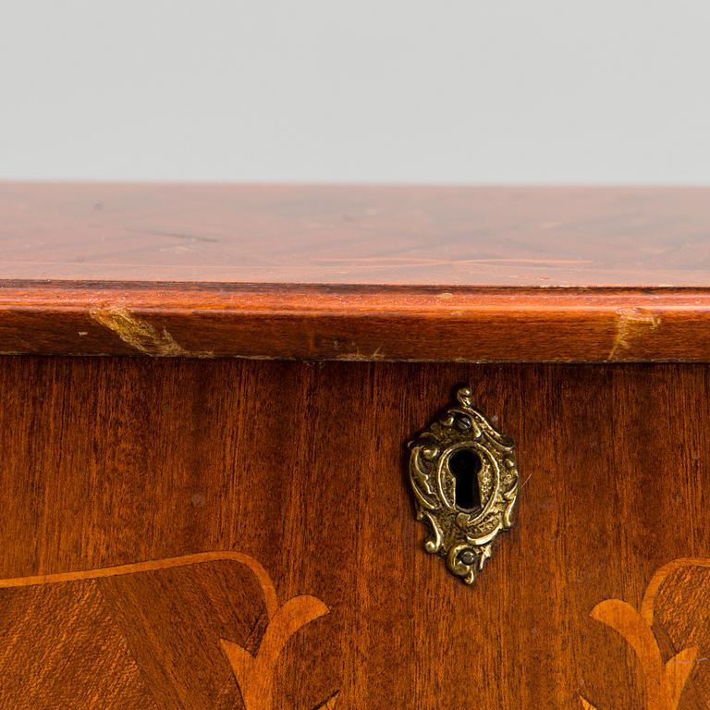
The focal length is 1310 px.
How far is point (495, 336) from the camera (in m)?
0.327
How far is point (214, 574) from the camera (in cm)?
36.4
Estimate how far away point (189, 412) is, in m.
0.363
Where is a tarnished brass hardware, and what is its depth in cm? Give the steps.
Pixel: (464, 485)
Edges: (462, 387), (468, 583)
Size in pixels = sqrt((468 - 462)^2 + (583 - 387)^2) = 196 px
Real size ≈ 5.4 cm
Depth = focal length * real size / size in pixels = 1310 * 5.4 / 196 = 36.1 cm
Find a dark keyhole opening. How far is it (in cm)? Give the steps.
Pixel: (466, 479)
Edges: (463, 448), (469, 512)
Size in pixels = sqrt((469 - 463)^2 + (512 - 448)^2) = 64 px
Real size ≈ 1.8 cm
Depth = focal length * real size / size in pixels = 1310 * 1.8 / 64 = 36.8 cm
